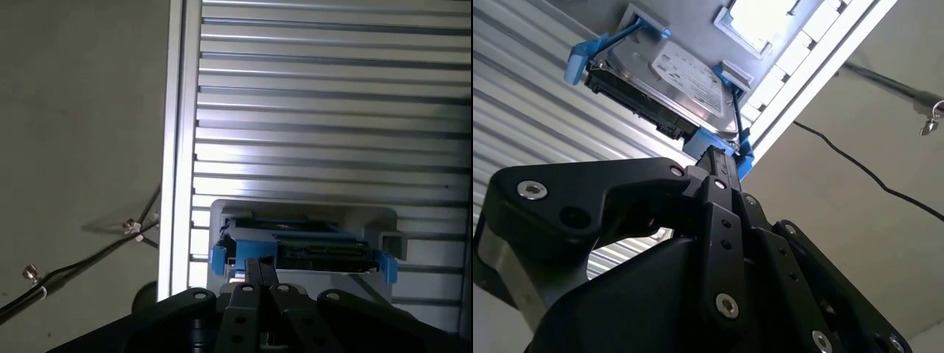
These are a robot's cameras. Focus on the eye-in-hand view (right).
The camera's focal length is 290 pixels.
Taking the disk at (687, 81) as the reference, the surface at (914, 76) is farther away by 871 mm.
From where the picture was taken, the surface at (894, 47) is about 1015 mm away.
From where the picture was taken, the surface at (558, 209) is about 70 mm away.
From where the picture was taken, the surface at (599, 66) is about 151 mm away.
